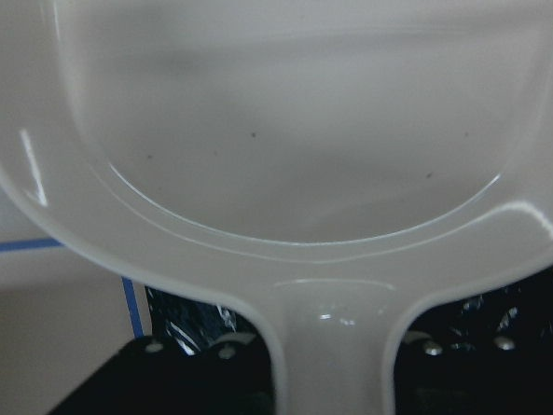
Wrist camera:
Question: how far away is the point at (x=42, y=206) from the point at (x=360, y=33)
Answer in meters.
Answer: 0.130 meters.

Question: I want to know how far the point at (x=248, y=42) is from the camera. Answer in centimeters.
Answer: 16.9 centimeters.

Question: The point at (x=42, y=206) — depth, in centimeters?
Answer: 14.5 centimeters.

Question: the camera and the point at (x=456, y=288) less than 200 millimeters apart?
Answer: Yes.

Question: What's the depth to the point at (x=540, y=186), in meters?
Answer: 0.159 meters.

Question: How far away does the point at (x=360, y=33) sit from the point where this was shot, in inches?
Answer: 6.6 inches.

